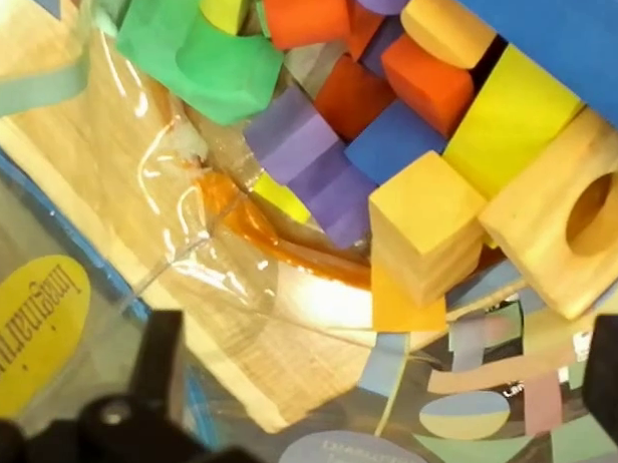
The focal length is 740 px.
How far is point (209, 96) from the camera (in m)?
0.375
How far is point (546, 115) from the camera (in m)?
0.292
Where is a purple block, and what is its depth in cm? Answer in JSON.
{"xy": [302, 149], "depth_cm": 35.2}
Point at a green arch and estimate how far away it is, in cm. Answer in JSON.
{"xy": [213, 69], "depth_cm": 37.4}
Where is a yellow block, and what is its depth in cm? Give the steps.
Pixel: (513, 120)
Edge pixels: (476, 97), (538, 154)
Size in pixels = √((538 - 476)² + (154 - 97)²) = 84 px
True size ≈ 3.5 cm
Depth = focal length · true size / size in pixels = 740 · 3.5 / 84 = 30.8 cm
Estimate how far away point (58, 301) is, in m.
0.415
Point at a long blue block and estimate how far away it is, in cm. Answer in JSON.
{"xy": [613, 39], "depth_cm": 25.1}
